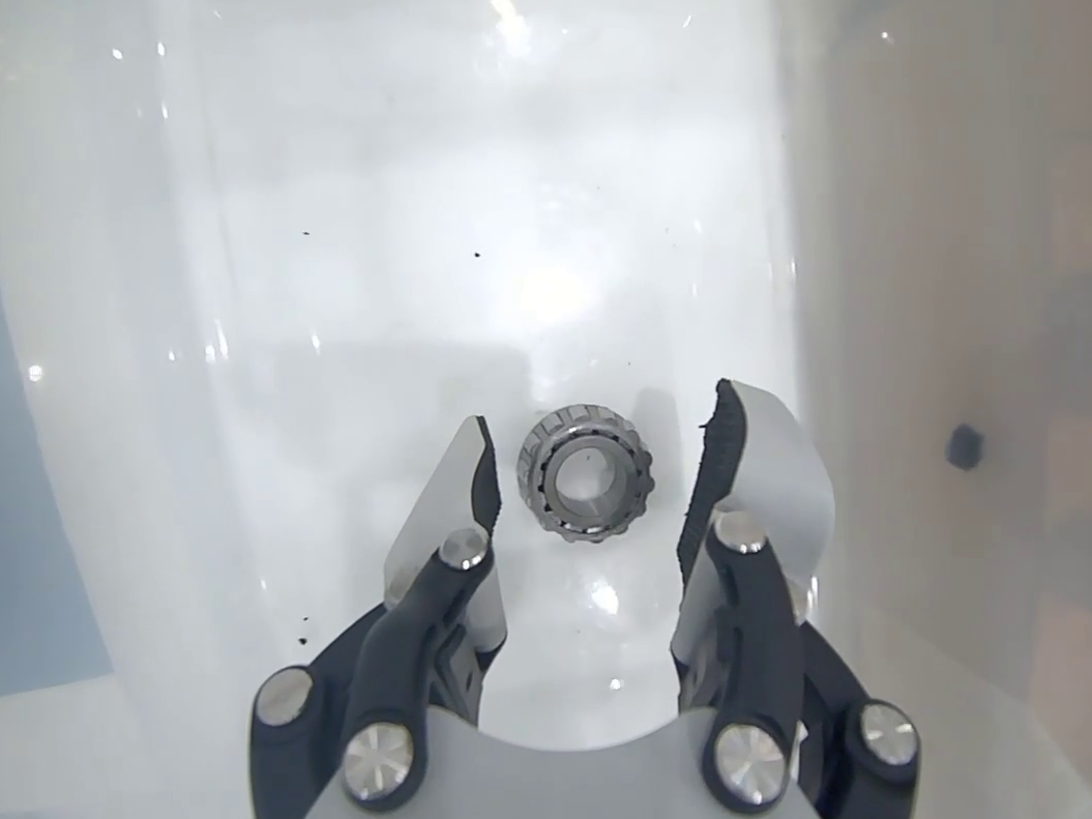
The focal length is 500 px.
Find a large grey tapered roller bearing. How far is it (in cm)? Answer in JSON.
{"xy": [583, 466], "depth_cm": 14.2}
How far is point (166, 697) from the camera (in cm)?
14.1
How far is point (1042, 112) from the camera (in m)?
0.076
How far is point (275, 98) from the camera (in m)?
0.124
